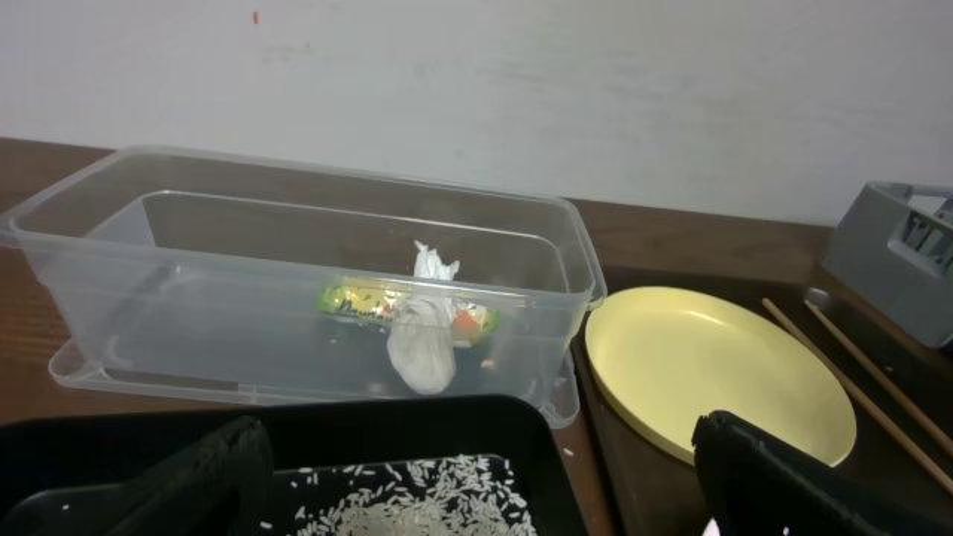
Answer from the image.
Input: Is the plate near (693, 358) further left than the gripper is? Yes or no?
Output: No
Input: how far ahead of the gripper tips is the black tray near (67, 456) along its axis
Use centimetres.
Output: 9.3
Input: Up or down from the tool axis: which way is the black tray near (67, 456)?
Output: down
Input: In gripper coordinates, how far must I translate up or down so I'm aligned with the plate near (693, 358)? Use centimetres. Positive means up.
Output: -15.6
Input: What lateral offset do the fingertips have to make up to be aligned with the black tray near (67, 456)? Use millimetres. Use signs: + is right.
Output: -194
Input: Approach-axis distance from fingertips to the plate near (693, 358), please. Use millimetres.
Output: 237
